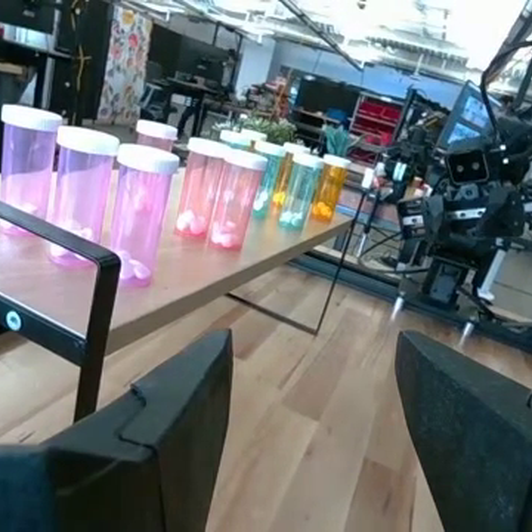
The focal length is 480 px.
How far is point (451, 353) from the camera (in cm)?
9.2
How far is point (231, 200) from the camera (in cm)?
30.2
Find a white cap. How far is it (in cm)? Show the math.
Position in the image: (25, 117)
Opposite edges: (2, 112), (60, 124)
Size in the image = sqrt((60 - 2)**2 + (124 - 112)**2) = 59 px
Real size ~ 2.9 cm
Distance = focal length * real size / size in the image = 480 * 2.9 / 59 = 23.6 cm
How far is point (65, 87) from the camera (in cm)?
452.2
